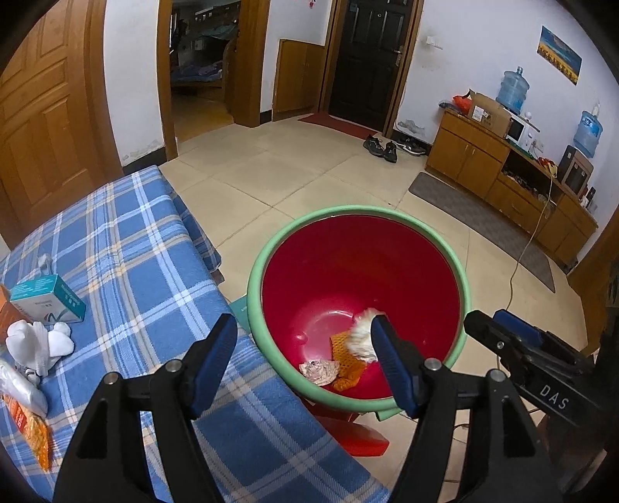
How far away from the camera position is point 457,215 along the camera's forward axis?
4.355 feet

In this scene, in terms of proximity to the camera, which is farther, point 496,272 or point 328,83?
point 328,83

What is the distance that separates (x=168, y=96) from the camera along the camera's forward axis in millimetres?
1098

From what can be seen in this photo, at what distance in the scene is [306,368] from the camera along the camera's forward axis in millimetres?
367

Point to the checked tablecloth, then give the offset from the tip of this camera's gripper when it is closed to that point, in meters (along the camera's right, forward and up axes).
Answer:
(128, 248), offset (-0.186, 0.067, 0.043)

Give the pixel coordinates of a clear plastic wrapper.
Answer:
(19, 387)

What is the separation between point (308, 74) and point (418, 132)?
51.43 inches

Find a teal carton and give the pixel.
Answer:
(48,300)

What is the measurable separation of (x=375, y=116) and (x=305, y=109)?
0.792 m

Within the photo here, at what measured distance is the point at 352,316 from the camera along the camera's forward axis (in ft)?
1.507

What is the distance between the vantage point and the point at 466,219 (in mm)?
1315

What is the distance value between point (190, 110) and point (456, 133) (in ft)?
9.664

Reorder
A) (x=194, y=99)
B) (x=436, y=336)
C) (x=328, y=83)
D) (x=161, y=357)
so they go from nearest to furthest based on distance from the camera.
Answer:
1. (x=161, y=357)
2. (x=436, y=336)
3. (x=328, y=83)
4. (x=194, y=99)

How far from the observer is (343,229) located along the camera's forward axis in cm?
32.0

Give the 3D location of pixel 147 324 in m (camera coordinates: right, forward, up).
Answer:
(-0.127, 0.153, -0.054)

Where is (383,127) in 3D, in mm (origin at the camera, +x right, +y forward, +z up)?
(838, 2248, 1406)

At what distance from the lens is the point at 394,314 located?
0.390 metres

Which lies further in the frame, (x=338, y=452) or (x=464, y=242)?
(x=464, y=242)

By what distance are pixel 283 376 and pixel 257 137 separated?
1956mm

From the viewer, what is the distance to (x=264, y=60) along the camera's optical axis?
5.023 feet
